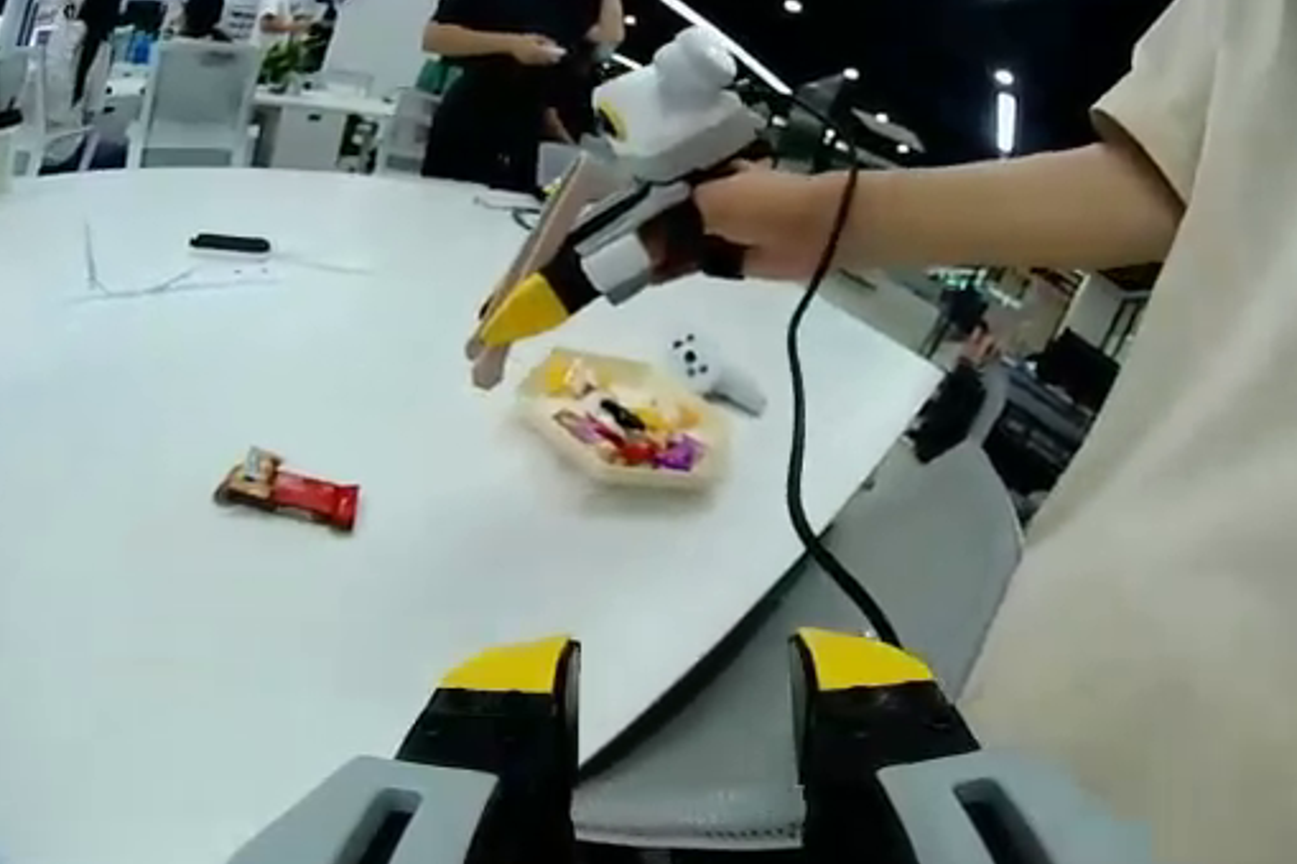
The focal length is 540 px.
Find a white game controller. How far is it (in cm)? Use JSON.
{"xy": [699, 360], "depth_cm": 65.7}
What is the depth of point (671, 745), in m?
0.250
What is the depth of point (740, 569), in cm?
40.1
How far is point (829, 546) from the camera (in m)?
0.516
